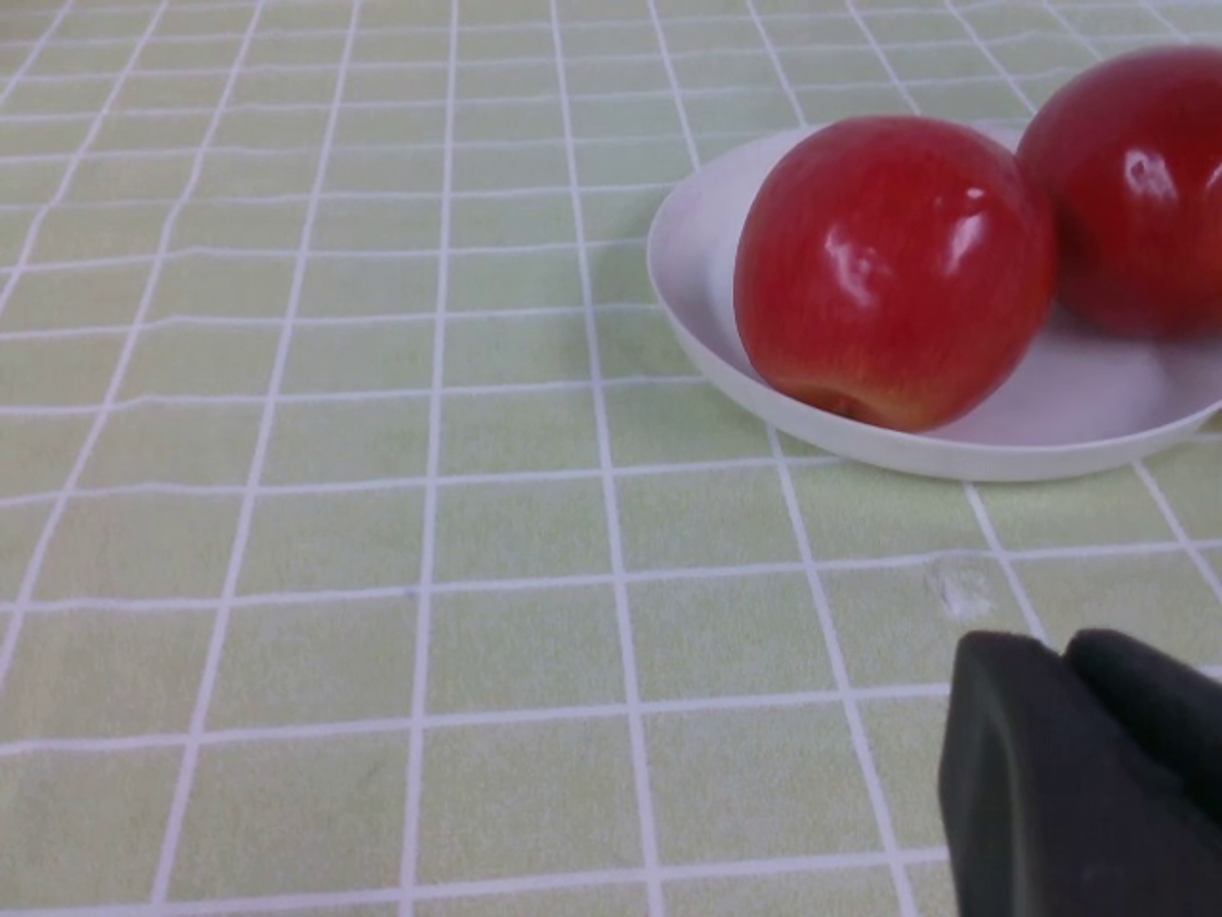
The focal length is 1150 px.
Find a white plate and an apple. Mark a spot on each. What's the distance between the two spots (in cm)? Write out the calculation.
White plate: pixel (1093, 402), depth: about 33.2 cm
Apple: pixel (898, 253), depth: about 27.6 cm
Gap in the image plane: about 7.7 cm
Depth gap = 33.2 - 27.6 = 5.6 cm
Straight-line distance = sqrt(gap in the image plane^2 + depth gap^2) = sqrt(7.7^2 + 5.6^2) = 9.5 cm
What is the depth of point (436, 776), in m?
0.25
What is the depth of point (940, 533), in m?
0.30
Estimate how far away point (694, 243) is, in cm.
38.9
